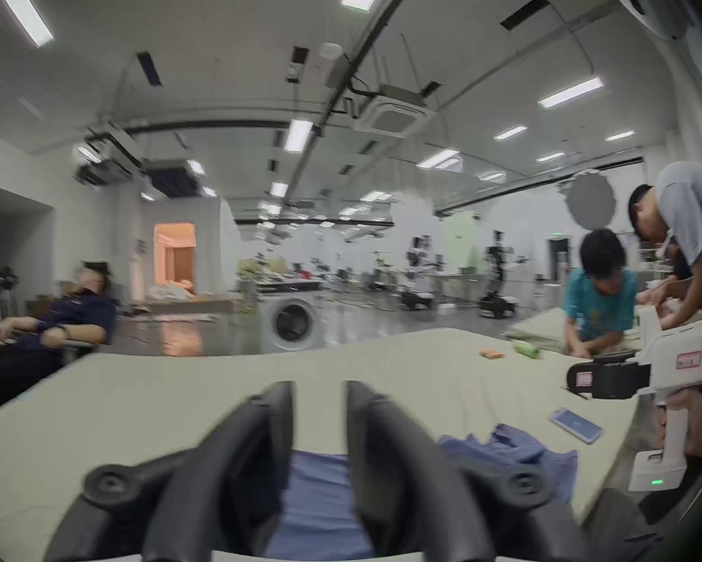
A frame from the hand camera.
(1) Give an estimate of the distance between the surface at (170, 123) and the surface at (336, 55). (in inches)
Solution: around 138.7 in
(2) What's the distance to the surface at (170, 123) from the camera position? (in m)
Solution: around 3.397 m
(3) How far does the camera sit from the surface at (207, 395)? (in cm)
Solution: around 66.2 cm
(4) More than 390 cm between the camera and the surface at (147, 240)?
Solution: yes
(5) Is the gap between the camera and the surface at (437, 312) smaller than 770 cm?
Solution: yes
